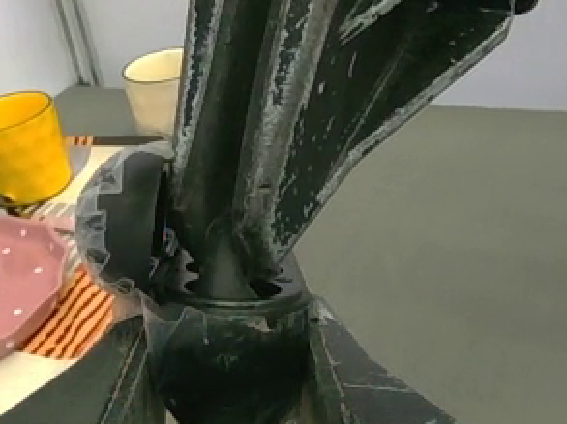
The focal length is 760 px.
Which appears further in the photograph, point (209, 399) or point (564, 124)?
point (564, 124)

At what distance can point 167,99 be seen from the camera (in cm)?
72.0

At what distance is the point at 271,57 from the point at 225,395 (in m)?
0.049

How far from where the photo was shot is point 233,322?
10.5cm

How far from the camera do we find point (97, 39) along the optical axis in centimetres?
100.3

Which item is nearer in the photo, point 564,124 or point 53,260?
point 53,260

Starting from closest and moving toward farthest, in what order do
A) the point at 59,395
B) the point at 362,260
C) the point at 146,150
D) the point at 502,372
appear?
the point at 59,395
the point at 146,150
the point at 502,372
the point at 362,260

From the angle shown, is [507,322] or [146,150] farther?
[507,322]

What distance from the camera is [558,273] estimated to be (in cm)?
54.3

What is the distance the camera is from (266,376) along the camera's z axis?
0.107 metres

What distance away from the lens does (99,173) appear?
112 millimetres

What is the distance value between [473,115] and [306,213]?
671mm

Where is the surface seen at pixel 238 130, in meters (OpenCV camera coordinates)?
(-0.007, -0.012, 0.115)

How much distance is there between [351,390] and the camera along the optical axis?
9.7 centimetres

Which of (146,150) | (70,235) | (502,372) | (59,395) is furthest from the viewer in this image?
(70,235)

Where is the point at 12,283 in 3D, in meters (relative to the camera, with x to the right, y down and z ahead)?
(-0.218, 0.058, 0.591)

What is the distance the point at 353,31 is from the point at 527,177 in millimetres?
567

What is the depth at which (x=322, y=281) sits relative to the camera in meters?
0.565

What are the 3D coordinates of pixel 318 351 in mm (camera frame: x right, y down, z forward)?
(5, 21, 113)

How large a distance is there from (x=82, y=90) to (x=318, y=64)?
0.905 m

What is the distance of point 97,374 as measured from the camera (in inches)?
3.99

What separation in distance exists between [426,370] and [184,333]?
39.3 cm
